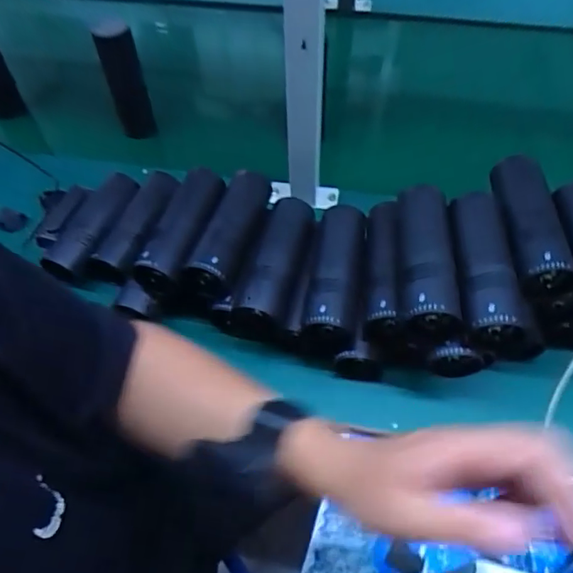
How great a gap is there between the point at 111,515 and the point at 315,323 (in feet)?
0.807

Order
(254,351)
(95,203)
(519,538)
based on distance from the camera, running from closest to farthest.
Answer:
(519,538)
(254,351)
(95,203)

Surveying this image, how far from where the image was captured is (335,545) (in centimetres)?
49.4

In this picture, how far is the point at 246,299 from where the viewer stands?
513 millimetres

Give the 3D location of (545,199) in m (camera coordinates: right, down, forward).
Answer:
(0.269, -0.090, 0.518)

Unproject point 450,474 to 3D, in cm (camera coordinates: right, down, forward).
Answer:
(8.9, 10.2, 27.2)

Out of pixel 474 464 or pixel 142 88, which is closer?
pixel 474 464

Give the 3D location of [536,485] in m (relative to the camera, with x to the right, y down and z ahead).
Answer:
(0.129, 0.103, 0.257)

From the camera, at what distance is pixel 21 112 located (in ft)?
2.860

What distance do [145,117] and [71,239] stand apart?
0.281 m

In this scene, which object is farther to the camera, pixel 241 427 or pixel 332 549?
pixel 332 549

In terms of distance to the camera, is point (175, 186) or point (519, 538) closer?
point (519, 538)

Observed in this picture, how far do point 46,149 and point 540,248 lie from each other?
79.8cm

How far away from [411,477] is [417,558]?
260mm

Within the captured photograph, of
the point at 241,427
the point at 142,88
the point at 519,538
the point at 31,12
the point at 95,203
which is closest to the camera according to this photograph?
the point at 519,538

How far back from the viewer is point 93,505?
37.2cm

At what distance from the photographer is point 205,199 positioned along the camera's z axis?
615 millimetres

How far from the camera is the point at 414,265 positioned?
481 millimetres

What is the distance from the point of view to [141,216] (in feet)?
2.106

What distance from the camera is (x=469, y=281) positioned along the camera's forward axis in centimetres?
47.4

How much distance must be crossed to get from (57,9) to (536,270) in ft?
3.779

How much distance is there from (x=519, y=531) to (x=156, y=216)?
52.1 centimetres

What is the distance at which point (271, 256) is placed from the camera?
550 mm
